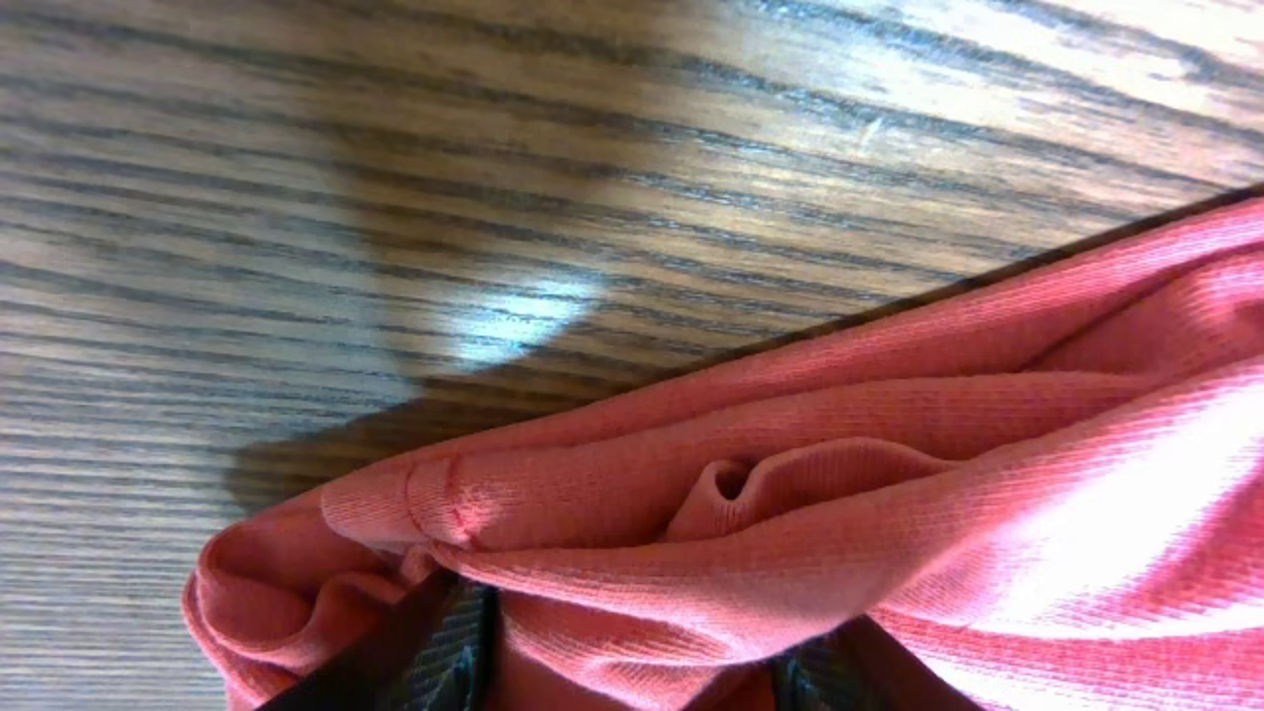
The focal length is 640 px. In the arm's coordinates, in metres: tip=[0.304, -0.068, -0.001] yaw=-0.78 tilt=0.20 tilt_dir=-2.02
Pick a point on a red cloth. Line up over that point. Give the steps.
Red cloth: pixel (972, 471)
Spot straight below the gripper: (627, 584)
Offset right in the picture ≈ 0.035 m
Offset up in the picture ≈ 0.036 m
Picture right, in the arm's axes = (cos(yaw), sin(yaw)) = (cos(-0.78), sin(-0.78)) = (0.711, -0.703)
Picture up, in the arm's axes = (-sin(yaw), cos(yaw)) = (0.703, 0.711)
Move = offset right · picture right + offset up · picture up = 0.035 · (0.711, -0.703) + 0.036 · (0.703, 0.711) = (0.050, 0.001) m
New position = tip + move = (0.304, -0.068) + (0.050, 0.001) = (0.354, -0.067) m
Distance to move = √(0.050² + 0.001²) = 0.050 m
Lined up already (within 0.02 m)? 0.050 ≥ 0.02, so no
